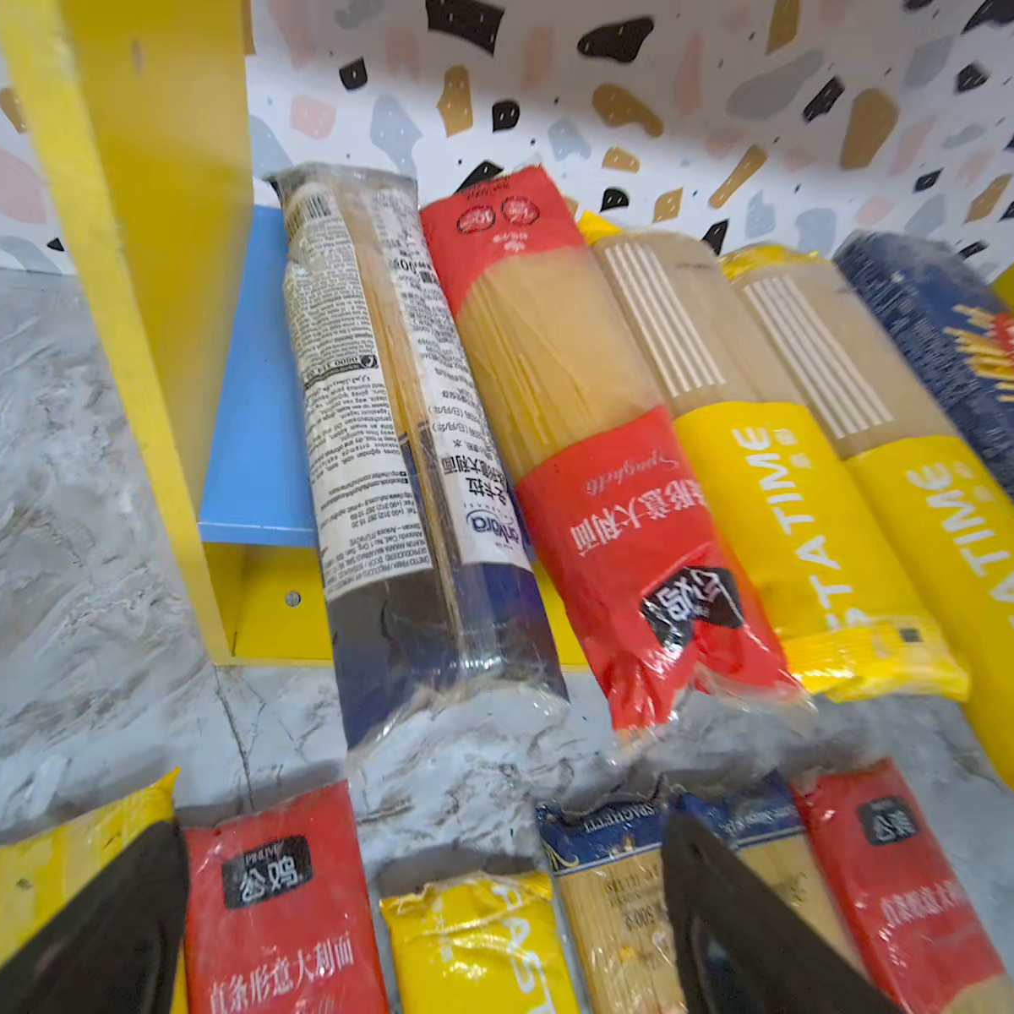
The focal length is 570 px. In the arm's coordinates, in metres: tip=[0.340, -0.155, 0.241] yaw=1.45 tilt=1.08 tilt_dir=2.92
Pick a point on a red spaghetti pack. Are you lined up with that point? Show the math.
Red spaghetti pack: at (926, 948)
Going straight down, the gripper lands at: (336, 923)
Error right in the picture: about 0.317 m
Error up in the picture: about -0.010 m
Picture right, in the arm's axes = (cos(yaw), sin(yaw)) = (cos(1.45), sin(1.45)) = (0.121, 0.993)
Picture up, in the arm's axes = (-sin(yaw), cos(yaw)) = (-0.993, 0.121)
Move = error right * picture right + error up * picture up = 0.317 * (0.121, 0.993) + (-0.010) * (-0.993, 0.121) = (0.048, 0.314) m
New position = tip + move = (0.340, -0.155) + (0.048, 0.314) = (0.388, 0.159) m
Length of the move = sqrt(0.048^2 + 0.314^2) = 0.318 m
Lined up (within 0.02 m)? 0.318 >= 0.02, so no
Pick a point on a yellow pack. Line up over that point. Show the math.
Yellow pack: at (476, 941)
Going straight down, the gripper lands at: (336, 923)
Error right in the picture: about 0.065 m
Error up in the picture: about -0.006 m
Picture right, in the arm's axes = (cos(yaw), sin(yaw)) = (cos(1.45), sin(1.45)) = (0.121, 0.993)
Picture up, in the arm's axes = (-sin(yaw), cos(yaw)) = (-0.993, 0.121)
Move = error right * picture right + error up * picture up = 0.065 * (0.121, 0.993) + (-0.006) * (-0.993, 0.121) = (0.014, 0.064) m
New position = tip + move = (0.340, -0.155) + (0.014, 0.064) = (0.354, -0.091) m
Length of the move = sqrt(0.014^2 + 0.064^2) = 0.066 m
Already lined up (within 0.02 m)? 0.066 >= 0.02, so no
